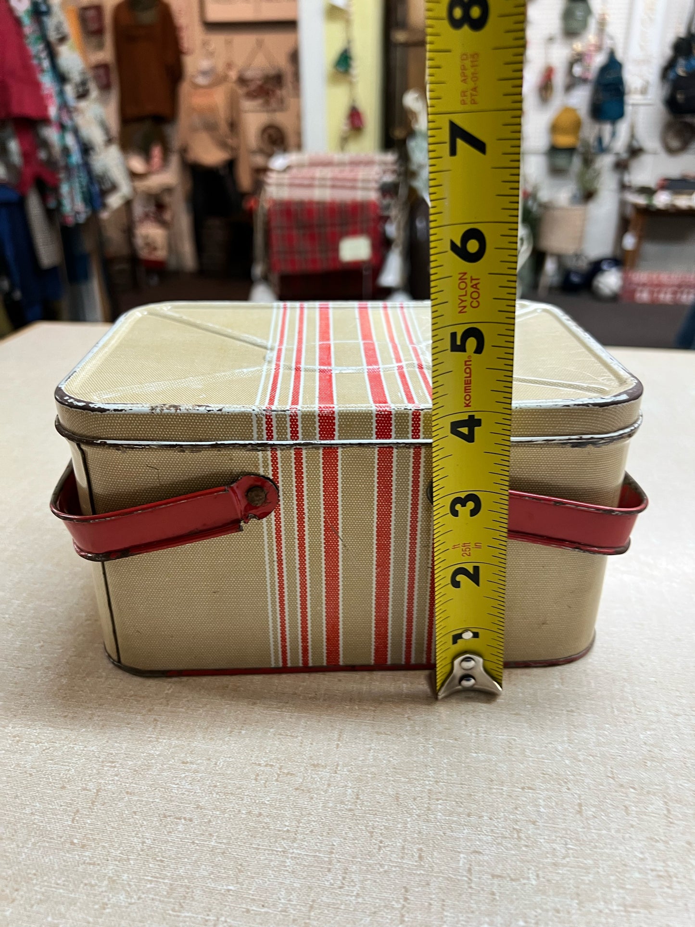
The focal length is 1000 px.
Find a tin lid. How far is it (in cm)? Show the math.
Pixel: (320, 376)
Edges: (60, 386), (630, 376)
Size in pixels = √((630 − 60)² + (386 − 376)²) = 570 px
True size ≈ 19.3 cm
Distance from the camera = focal length × true size ÷ size in pixels = 1000 × 19.3 ÷ 570 = 33.9 cm
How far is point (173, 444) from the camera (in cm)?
32.4
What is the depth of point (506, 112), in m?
0.29
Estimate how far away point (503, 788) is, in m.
0.32
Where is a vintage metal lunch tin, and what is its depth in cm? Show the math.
Pixel: (325, 488)
Edges: (56, 488), (640, 492)
Size in pixels = √((640 − 56)² + (492 − 488)²) = 584 px
True size ≈ 19.6 cm
Distance from the camera = focal length × true size ÷ size in pixels = 1000 × 19.6 ÷ 584 = 33.6 cm
